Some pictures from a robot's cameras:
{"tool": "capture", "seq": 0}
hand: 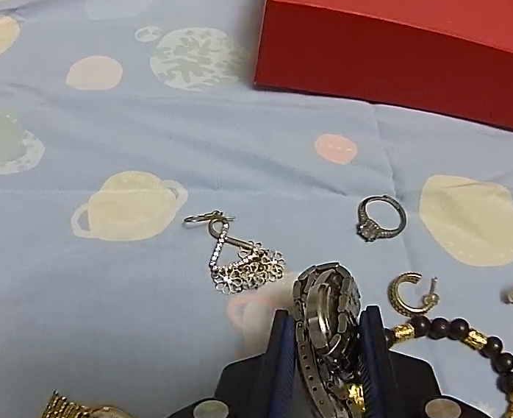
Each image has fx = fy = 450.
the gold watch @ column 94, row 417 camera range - 4.6 inches
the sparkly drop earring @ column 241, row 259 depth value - 6.5 inches
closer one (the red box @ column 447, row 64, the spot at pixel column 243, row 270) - the spot at pixel column 243, row 270
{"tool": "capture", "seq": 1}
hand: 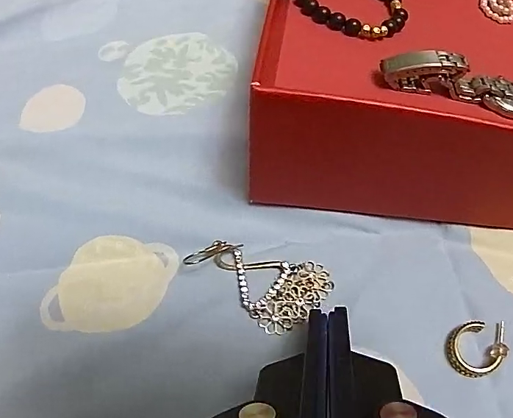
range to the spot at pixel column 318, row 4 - 8.0 inches
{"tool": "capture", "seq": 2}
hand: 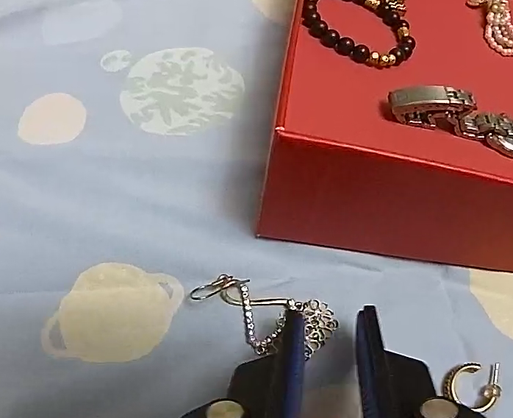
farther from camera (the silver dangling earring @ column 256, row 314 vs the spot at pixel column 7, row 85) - the spot at pixel column 7, row 85
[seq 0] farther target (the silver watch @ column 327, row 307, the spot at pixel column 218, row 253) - the spot at pixel column 218, row 253
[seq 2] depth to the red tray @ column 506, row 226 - 4.8 inches
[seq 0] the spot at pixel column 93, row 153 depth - 7.3 inches
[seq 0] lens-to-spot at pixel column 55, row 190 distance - 6.8 inches
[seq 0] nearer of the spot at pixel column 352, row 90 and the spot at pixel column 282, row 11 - the spot at pixel column 282, row 11
